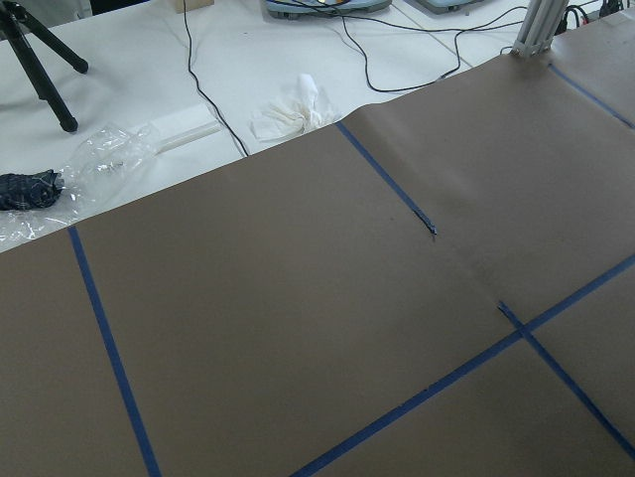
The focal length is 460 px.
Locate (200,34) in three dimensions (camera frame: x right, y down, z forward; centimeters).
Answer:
(-25.9, -45.7, 101.9)

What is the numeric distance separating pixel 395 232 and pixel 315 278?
12.4cm

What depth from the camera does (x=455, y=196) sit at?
2.056 ft

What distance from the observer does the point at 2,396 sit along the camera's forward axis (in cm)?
46.9

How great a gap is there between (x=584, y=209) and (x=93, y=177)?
2.411ft

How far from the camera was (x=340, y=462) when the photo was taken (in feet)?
1.43

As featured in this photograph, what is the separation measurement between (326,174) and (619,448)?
0.46 meters

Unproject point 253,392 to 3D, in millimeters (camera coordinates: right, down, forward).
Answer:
(-66, 155, 474)

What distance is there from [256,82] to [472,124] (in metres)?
0.44

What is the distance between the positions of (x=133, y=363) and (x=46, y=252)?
198mm

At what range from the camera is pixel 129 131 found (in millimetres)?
834

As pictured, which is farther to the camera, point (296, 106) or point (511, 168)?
point (296, 106)

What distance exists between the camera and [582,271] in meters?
0.56

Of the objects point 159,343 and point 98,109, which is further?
point 98,109

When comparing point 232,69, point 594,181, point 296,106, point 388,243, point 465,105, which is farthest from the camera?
point 232,69

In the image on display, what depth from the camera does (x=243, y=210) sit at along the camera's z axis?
2.002 ft

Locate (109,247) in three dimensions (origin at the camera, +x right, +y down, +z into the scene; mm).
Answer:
(-259, 8, 575)

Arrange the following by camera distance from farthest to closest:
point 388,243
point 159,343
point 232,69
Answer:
point 232,69, point 388,243, point 159,343

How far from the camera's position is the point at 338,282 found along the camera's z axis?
0.55 meters

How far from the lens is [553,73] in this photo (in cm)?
78.4

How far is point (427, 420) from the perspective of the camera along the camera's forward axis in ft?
1.51

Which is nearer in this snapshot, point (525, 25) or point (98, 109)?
point (525, 25)

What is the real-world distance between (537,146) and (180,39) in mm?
767
